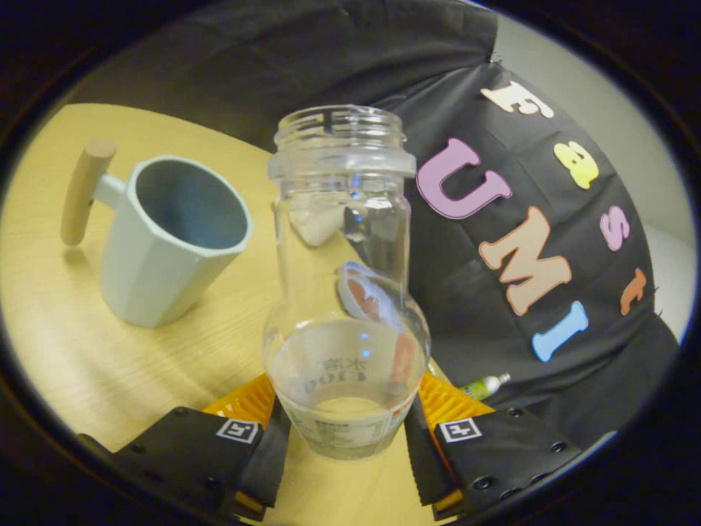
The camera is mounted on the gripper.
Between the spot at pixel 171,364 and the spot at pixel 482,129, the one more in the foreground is the spot at pixel 171,364.
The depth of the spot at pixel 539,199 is sixty-nine centimetres.
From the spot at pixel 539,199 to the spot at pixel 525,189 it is eight centimetres.
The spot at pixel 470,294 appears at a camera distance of seventy-nine centimetres.
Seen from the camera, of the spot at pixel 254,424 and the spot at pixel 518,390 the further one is the spot at pixel 518,390.
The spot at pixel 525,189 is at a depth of seventy-one centimetres.
